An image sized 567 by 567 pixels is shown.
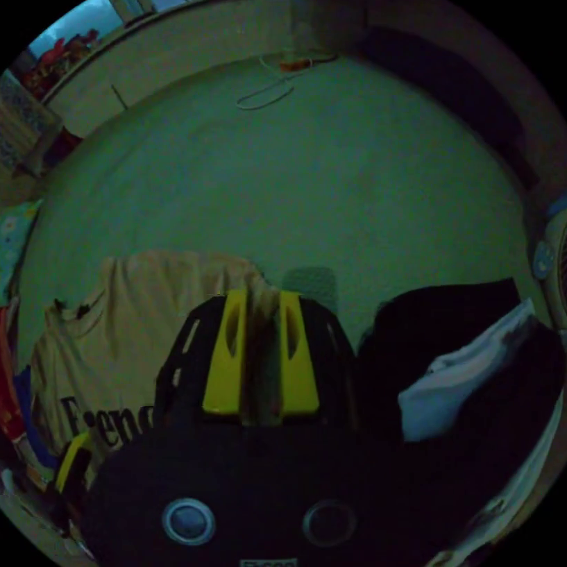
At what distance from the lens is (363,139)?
369 millimetres

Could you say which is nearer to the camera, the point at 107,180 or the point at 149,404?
the point at 149,404

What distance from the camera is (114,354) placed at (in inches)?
10.23

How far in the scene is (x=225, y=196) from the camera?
34.4 cm

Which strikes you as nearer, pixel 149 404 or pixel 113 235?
pixel 149 404

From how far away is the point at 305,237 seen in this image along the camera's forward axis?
30.1 cm

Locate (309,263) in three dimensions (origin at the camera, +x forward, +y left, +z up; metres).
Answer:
(0.286, -0.038, 0.030)

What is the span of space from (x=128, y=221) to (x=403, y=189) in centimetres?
59.6

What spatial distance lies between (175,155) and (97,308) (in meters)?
0.434

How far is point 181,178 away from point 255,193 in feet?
0.668

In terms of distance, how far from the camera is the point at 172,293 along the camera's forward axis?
0.276 m

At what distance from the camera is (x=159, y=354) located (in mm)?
257

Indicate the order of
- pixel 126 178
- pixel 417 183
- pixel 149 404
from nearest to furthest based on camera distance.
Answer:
pixel 149 404 → pixel 417 183 → pixel 126 178

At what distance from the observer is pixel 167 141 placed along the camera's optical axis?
45.8 centimetres

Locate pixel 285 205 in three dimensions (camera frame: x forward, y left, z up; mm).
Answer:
(323, -5, 133)

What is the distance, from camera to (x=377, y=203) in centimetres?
30.9

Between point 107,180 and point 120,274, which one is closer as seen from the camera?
point 120,274

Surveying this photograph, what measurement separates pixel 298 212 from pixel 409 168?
0.905ft

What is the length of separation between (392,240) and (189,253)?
326mm

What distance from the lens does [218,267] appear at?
0.275 metres

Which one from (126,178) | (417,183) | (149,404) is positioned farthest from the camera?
(126,178)

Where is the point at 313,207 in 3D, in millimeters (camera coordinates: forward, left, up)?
(317, -52, 128)

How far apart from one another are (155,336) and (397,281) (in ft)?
1.262
